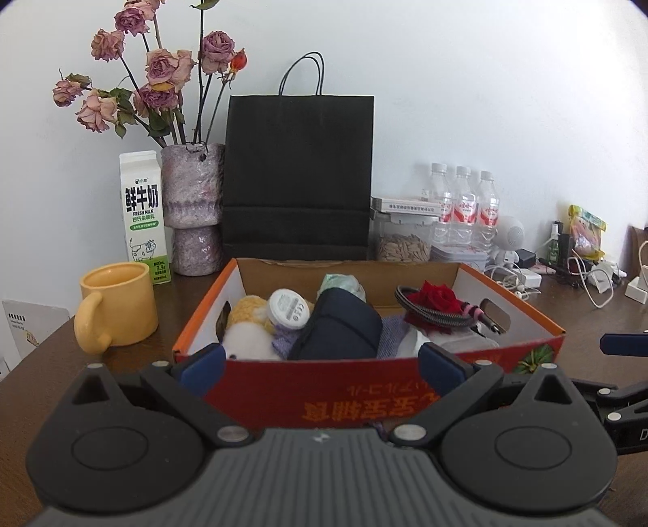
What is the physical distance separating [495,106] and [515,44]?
0.752 ft

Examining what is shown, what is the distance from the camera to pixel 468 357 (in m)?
0.195

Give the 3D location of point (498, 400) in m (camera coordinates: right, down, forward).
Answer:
(0.057, 0.042, 0.079)

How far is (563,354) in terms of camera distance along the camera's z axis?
29.4cm

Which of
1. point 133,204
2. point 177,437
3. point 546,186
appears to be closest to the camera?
point 177,437

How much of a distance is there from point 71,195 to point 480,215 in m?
0.994

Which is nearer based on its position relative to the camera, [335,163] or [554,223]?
[335,163]

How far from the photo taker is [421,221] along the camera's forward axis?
1.643 feet

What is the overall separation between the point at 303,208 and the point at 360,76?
32.1cm

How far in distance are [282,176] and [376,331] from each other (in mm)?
320

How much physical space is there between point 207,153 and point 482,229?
0.575 metres

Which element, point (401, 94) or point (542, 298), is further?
point (401, 94)

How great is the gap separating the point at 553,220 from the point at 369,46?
0.655 meters

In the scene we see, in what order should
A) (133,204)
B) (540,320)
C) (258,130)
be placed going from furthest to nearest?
(258,130) → (133,204) → (540,320)

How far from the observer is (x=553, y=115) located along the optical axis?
0.564m

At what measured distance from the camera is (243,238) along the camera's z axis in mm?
515

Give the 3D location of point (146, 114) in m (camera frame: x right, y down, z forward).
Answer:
(-0.321, -0.283, 0.427)

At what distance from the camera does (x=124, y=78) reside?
1.568 ft

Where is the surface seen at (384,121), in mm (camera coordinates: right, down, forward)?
(128, -310, 568)

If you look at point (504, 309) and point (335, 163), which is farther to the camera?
point (335, 163)

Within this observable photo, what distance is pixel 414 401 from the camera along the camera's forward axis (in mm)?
206

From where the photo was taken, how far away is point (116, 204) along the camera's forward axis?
57.7cm

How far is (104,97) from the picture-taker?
0.332 metres
